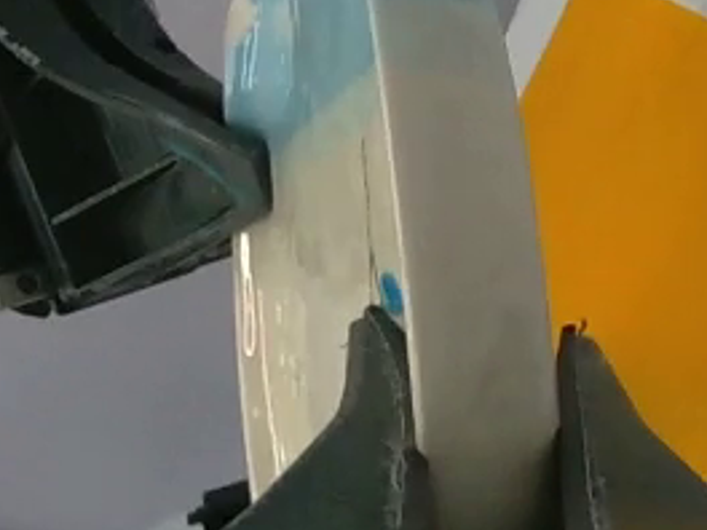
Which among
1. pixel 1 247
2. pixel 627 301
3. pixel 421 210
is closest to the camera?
pixel 421 210

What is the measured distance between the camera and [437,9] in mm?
112

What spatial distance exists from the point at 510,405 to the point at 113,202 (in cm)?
20.9

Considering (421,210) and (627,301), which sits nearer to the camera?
(421,210)

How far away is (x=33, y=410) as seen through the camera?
0.84 meters

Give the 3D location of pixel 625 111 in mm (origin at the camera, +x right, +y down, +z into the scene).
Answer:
(149, -84, 556)

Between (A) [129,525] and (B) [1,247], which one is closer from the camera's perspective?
(B) [1,247]

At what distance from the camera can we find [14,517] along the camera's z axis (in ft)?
2.88

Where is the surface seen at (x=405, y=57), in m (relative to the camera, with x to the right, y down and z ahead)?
(0.006, -0.022, 0.109)

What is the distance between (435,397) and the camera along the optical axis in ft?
0.34

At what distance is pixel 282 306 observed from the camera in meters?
0.26

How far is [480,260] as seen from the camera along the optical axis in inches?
4.14

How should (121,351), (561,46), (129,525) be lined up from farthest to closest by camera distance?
(129,525), (121,351), (561,46)

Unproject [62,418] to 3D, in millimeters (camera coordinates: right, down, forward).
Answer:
(-217, 116, 851)

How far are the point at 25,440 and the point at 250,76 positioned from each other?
0.65 m

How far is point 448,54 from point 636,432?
0.04 metres

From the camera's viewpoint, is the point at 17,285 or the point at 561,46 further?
the point at 561,46

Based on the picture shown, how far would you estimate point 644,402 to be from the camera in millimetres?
480

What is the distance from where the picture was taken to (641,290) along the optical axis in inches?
19.82

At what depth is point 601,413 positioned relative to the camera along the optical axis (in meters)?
0.11

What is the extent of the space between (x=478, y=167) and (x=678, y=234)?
0.41m

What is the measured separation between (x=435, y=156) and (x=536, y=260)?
0.59 inches

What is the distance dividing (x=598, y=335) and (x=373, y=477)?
454 millimetres
